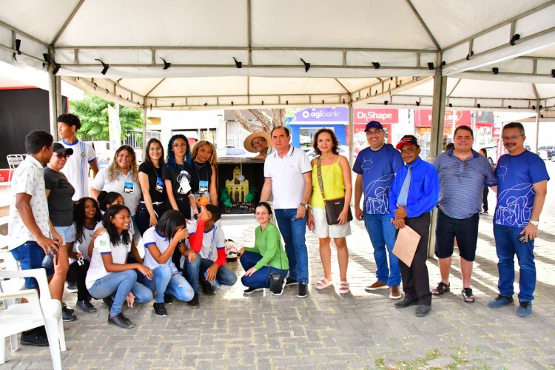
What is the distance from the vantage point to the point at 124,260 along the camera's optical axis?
3746mm

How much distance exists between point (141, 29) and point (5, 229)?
4.30 m

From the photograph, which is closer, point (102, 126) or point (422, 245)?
point (422, 245)

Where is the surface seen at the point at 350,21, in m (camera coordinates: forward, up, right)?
(4.66, 1.90, 0.85)

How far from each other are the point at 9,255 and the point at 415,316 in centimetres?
364

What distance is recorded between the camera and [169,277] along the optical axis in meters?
3.84

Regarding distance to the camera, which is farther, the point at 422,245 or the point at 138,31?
the point at 138,31

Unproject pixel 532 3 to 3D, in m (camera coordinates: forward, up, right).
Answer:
(3.60, 1.63, 2.28)

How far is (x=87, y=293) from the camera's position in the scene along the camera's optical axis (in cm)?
389

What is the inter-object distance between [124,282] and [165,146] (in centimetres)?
1648

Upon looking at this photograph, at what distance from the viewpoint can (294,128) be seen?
24.7 meters

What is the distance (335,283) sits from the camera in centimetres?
459

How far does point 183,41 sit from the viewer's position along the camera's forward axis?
4.81 m

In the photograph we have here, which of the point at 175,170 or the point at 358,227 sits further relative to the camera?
the point at 358,227

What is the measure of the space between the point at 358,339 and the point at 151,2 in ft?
13.0

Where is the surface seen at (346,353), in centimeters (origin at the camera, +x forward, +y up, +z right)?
(302, -126, 52)

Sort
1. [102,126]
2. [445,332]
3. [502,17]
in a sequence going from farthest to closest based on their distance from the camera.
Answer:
[102,126], [502,17], [445,332]

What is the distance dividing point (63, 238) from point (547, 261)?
593 cm

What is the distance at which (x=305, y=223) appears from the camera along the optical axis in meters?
4.21

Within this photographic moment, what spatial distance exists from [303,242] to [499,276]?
192 centimetres

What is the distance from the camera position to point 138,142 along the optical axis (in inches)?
1055

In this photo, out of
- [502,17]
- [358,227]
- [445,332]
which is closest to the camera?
[445,332]

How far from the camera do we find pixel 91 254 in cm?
375
